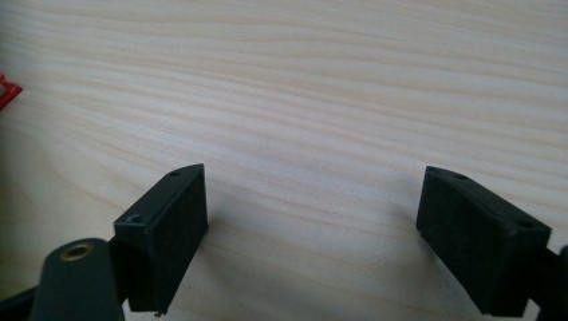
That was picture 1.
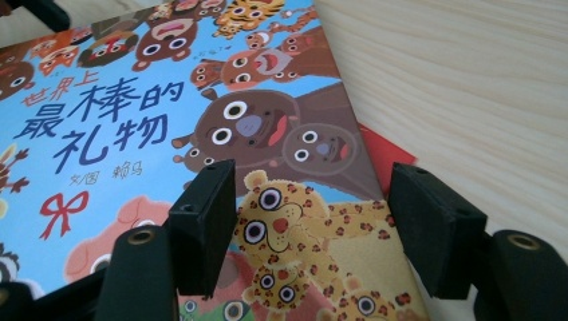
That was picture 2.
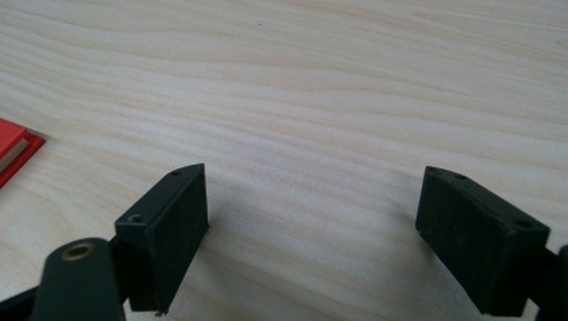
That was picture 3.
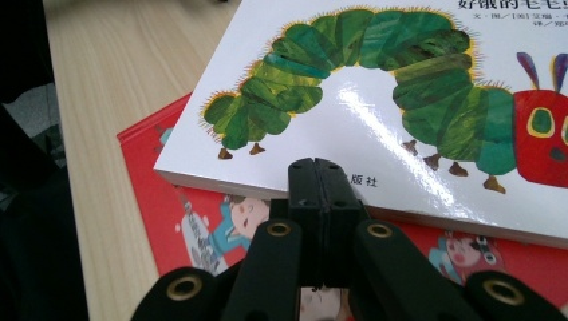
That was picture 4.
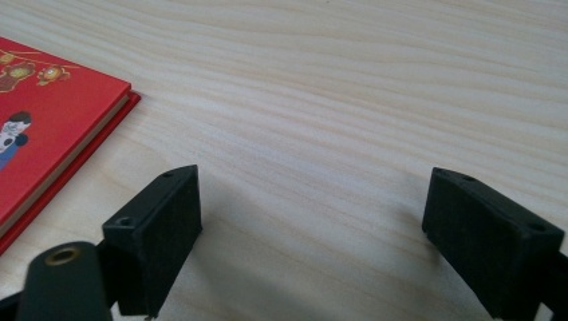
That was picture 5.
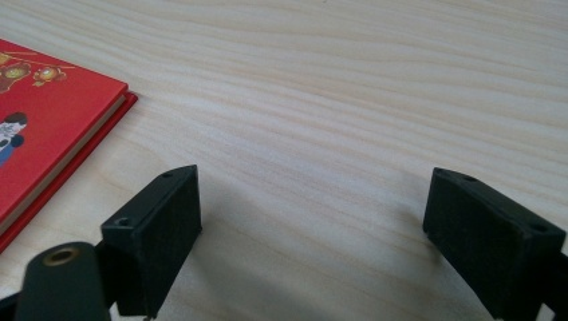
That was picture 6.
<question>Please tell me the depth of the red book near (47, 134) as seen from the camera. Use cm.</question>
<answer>10.6</answer>
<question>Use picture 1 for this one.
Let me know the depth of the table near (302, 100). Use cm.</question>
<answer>13.2</answer>
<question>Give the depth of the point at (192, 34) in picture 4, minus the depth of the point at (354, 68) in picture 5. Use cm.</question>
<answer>7.9</answer>
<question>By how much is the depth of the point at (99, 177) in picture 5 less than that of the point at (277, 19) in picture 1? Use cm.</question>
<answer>4.9</answer>
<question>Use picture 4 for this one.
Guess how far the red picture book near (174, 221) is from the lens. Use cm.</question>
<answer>12.8</answer>
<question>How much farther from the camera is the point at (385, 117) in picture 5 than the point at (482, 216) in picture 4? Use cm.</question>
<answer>4.3</answer>
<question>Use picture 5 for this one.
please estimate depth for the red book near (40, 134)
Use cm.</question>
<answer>10.6</answer>
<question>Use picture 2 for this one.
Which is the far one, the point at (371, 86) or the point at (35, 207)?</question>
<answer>point at (371, 86)</answer>
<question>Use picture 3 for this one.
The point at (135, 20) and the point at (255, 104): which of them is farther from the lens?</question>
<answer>point at (135, 20)</answer>
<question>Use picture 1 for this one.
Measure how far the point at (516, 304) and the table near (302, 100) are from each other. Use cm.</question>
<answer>10.0</answer>
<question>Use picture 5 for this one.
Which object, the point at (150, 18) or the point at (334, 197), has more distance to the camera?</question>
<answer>point at (150, 18)</answer>
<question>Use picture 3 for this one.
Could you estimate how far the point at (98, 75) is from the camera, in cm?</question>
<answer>13.8</answer>
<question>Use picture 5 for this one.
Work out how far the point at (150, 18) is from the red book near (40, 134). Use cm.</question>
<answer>8.8</answer>
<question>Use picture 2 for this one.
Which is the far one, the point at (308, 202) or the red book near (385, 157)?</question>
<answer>red book near (385, 157)</answer>
